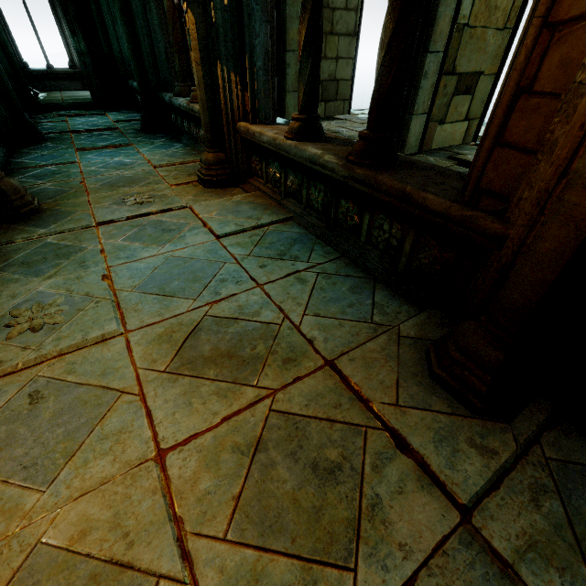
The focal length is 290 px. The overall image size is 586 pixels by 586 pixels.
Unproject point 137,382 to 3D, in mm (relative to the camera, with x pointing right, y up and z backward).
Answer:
(-884, -508, -1668)

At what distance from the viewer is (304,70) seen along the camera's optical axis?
8.71ft

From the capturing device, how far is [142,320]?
205 cm

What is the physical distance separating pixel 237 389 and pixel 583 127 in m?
1.90

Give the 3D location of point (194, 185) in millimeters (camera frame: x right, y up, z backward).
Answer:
(-1424, 1556, -4238)

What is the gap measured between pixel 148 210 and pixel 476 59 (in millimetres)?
6325

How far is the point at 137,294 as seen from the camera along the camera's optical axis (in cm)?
227

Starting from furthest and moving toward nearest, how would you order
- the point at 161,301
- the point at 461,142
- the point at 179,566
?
1. the point at 461,142
2. the point at 161,301
3. the point at 179,566

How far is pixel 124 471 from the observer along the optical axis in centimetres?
131

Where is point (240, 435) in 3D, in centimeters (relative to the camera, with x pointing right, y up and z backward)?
(-26, -70, -145)

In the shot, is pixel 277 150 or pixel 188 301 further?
pixel 277 150

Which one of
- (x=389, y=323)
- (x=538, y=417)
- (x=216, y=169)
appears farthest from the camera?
(x=216, y=169)

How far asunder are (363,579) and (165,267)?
7.82 ft

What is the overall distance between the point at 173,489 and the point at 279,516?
47 centimetres

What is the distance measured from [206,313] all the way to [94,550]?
1.32 meters

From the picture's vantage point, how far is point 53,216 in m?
3.23

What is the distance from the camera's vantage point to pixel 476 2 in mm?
4684

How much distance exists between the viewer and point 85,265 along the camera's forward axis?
2.57m

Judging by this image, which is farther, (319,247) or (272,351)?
(319,247)

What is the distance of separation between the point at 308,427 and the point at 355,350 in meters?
0.57

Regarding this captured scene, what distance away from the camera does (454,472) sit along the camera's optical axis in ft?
4.25

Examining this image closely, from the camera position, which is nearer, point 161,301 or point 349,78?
point 161,301

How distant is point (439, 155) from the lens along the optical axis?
5.78 meters
